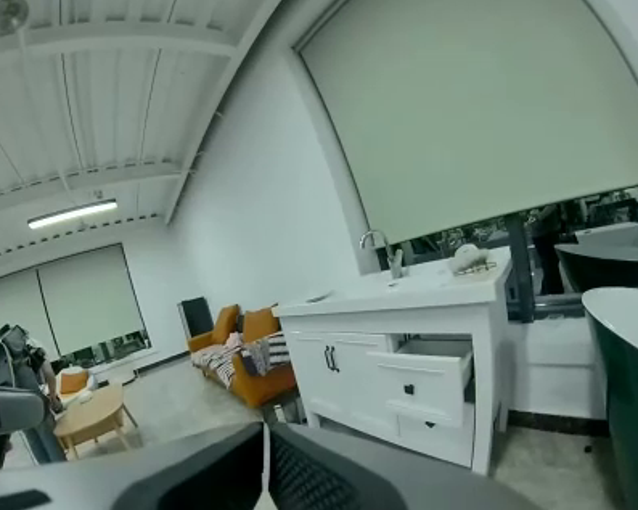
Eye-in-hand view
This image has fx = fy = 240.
**Report the depth value at the surface at (139, 255). [feet]**
roughly 13.2 ft

**What's the distance to the surface at (217, 139) from the camera position (feet)?**
roughly 8.1 ft

**distance from camera to the surface at (150, 164) (feet)?**
roughly 9.2 ft

**Is the distance from the camera to the surface at (135, 217) greater than the distance to the surface at (174, 105)?**
yes

